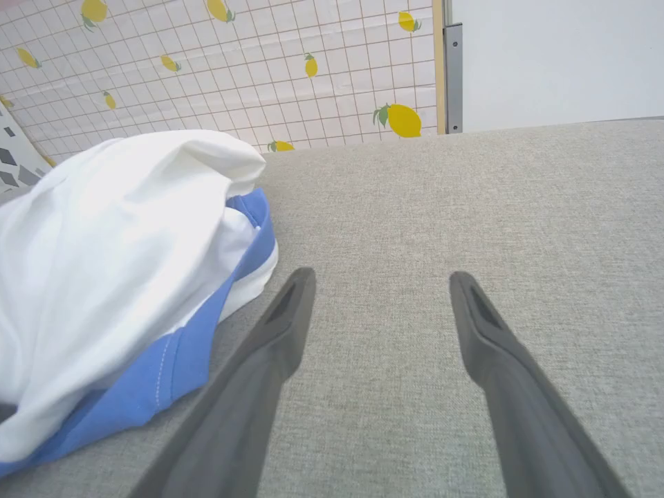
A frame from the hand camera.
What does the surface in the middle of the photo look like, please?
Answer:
A flat, grey, fabric-like surface.
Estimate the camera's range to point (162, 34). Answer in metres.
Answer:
About 0.860 m.
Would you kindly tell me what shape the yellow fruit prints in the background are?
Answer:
Oval, like lemons.
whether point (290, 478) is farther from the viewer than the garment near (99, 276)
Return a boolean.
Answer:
false
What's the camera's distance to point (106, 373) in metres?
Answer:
The depth is 0.167 m.
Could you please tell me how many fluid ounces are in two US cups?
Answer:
Two US cups are equal to 16 US fluid ounces.
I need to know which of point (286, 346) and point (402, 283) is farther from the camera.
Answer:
Point (402, 283) lies farther out.
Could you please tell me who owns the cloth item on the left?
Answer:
Sorry, the photo can't show that.
